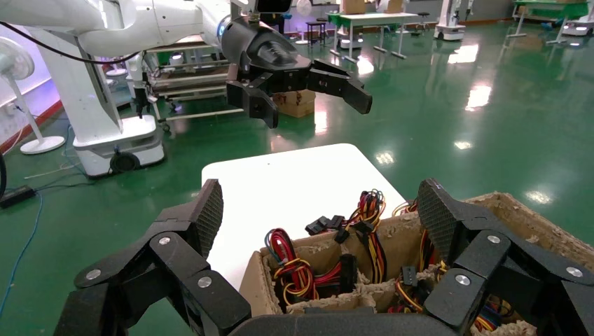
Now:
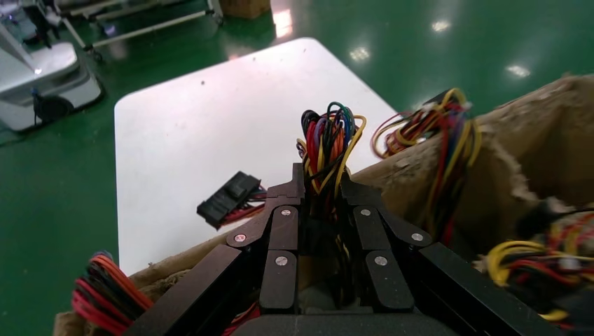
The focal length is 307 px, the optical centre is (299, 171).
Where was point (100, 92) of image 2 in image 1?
[163, 156]
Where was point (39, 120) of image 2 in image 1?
[111, 170]
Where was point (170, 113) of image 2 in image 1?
[245, 181]
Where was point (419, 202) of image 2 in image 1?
[415, 244]
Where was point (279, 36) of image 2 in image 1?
[318, 134]
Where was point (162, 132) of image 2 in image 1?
[238, 193]
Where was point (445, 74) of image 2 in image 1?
[459, 186]
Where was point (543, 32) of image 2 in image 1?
[546, 164]
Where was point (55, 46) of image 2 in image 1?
[143, 117]
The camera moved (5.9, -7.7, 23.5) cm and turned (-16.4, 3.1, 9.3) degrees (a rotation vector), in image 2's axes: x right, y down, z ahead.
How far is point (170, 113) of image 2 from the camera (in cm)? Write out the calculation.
Match in image 1: (245, 181)
Lens distortion: small
Without the rotation = (245, 181) rotated by (16.4, -3.1, -9.3) degrees = (221, 102)
Disparity in x = 221 - 170 = 51 px
Pixels from centre = 221 - 299 = -78 px
Depth = (focal length * move right - pixels from centre * move ahead) / disparity = (307 * 5.9 - (-78) * 23.5) / 51 = (1811.3 - (-1833)) / 51 = 3644.3 / 51 = 71.5 cm
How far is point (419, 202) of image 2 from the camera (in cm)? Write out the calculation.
Match in image 1: (415, 244)
Lens distortion: small
Without the rotation = (415, 244) rotated by (16.4, -3.1, -9.3) degrees = (397, 137)
Disparity in y = 137 - 202 = -65 px
Pixels from centre = 137 - 171 = -34 px
Depth = (focal length * move down - pixels from centre * move ahead) / disparity = (307 * (-7.7) - (-34) * 23.5) / (-65) = (-2363.9 - (-799)) / (-65) = -1564.9 / (-65) = 24.1 cm
